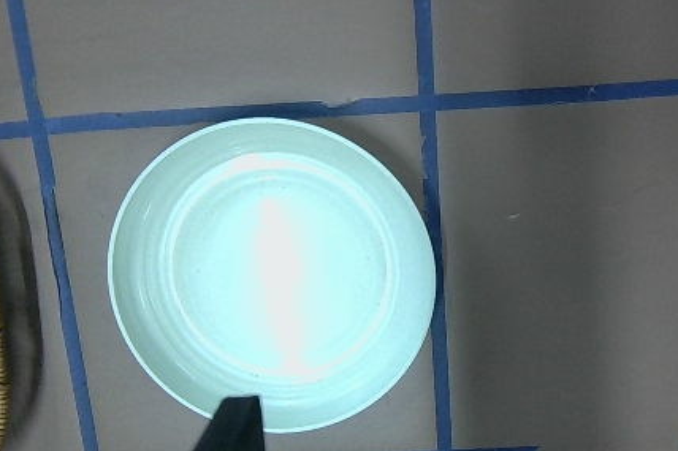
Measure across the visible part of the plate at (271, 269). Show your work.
Actual span ≈ 19.8 cm
Edge pixels: (111, 233), (429, 313)
Span in the image = sqrt((429 - 111)^2 + (313 - 233)^2) = 328 px
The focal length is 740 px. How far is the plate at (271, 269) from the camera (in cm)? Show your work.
Depth = focal length * actual span / span in the image = 740 * 19.8 / 328 = 44.7 cm
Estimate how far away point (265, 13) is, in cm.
43.8
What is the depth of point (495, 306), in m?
0.479
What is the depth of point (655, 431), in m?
0.499
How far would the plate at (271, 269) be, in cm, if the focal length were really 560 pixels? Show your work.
Depth = focal length * actual span / span in the image = 560 * 19.8 / 328 = 33.8 cm
